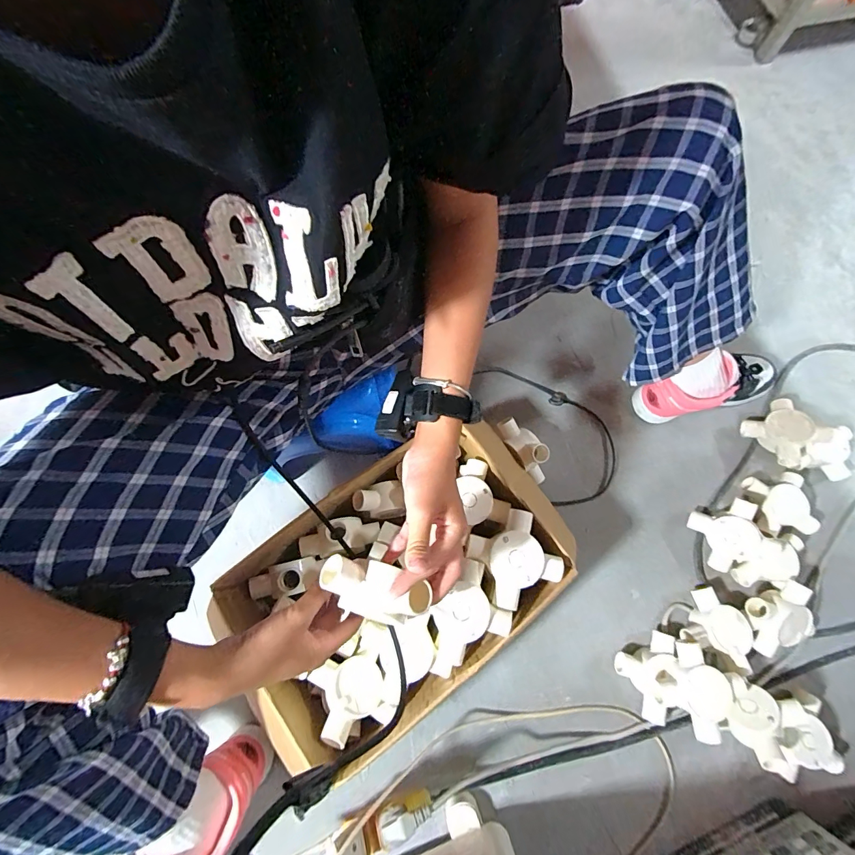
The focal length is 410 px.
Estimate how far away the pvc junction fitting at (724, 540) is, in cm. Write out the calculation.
Opposite edges: (687, 527), (757, 505)
Actual span ~ 11.2 cm
Apparent span = sqrt((757 - 687)**2 + (527 - 505)**2) = 73 px
Distance = focal length * actual span / apparent span = 410 * 11.2 / 73 = 62.9 cm
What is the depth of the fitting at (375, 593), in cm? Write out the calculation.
Opposite edges: (319, 575), (430, 607)
Actual span ~ 10.2 cm
Apparent span = sqrt((430 - 319)**2 + (607 - 575)**2) = 116 px
Distance = focal length * actual span / apparent span = 410 * 10.2 / 116 = 36.1 cm
